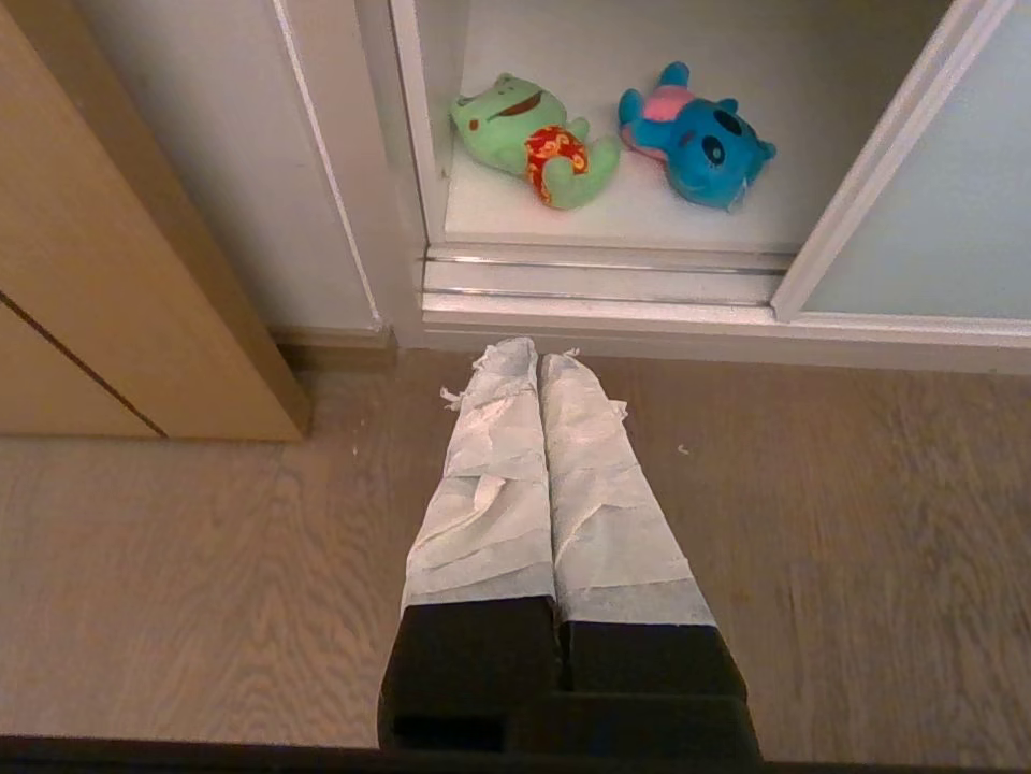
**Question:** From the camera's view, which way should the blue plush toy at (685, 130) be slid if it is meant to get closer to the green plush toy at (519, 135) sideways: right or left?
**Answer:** Left

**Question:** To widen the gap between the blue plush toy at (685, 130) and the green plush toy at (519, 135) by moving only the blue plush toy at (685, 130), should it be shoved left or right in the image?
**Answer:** Right

